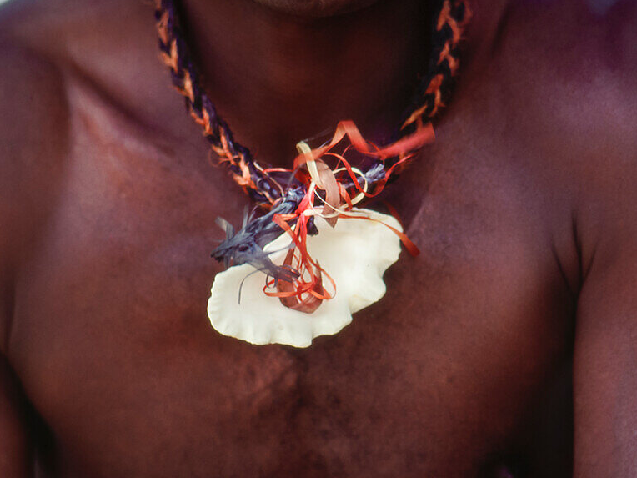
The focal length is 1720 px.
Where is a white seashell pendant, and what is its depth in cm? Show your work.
Location: (335, 257)
Edge pixels: (216, 329), (401, 229)
Span in pixels = √((401 - 216)² + (329 - 229)²) = 210 px
Real span ≈ 10.3 cm
Distance = focal length · real span / span in pixels = 1720 · 10.3 / 210 = 84.4 cm
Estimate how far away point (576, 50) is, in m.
0.900
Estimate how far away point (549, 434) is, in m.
0.930
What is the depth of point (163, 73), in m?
0.926
